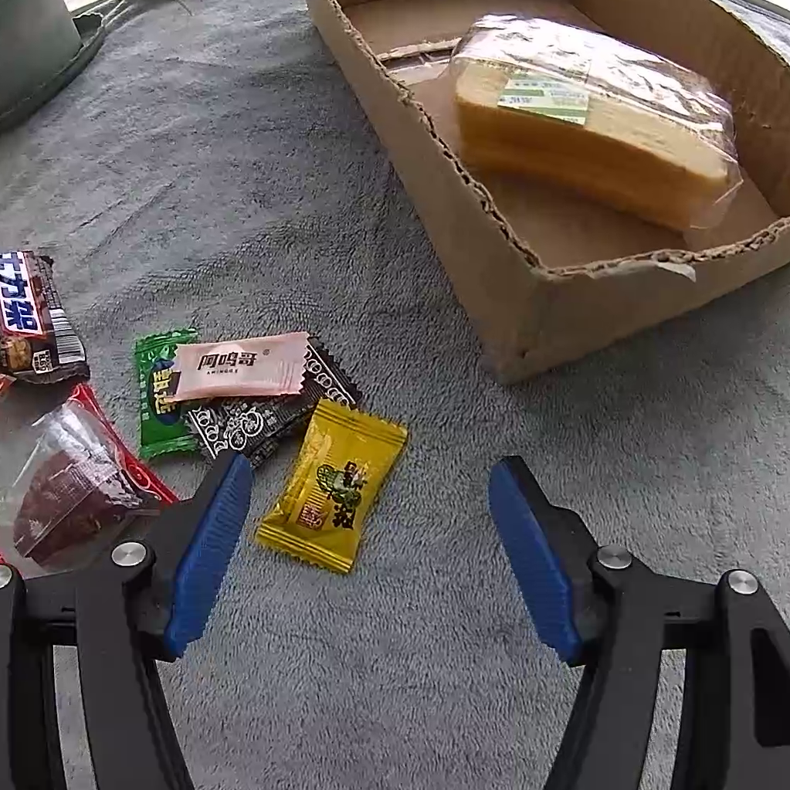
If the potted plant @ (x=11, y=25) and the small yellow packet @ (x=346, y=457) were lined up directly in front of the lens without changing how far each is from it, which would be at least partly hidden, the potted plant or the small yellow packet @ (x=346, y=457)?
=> the potted plant
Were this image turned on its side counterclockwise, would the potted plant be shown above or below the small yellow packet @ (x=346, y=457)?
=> below
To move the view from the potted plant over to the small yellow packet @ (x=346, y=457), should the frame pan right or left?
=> right
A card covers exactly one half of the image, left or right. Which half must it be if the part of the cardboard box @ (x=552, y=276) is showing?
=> left
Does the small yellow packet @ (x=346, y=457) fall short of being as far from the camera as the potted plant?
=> yes
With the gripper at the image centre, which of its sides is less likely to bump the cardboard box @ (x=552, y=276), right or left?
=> left
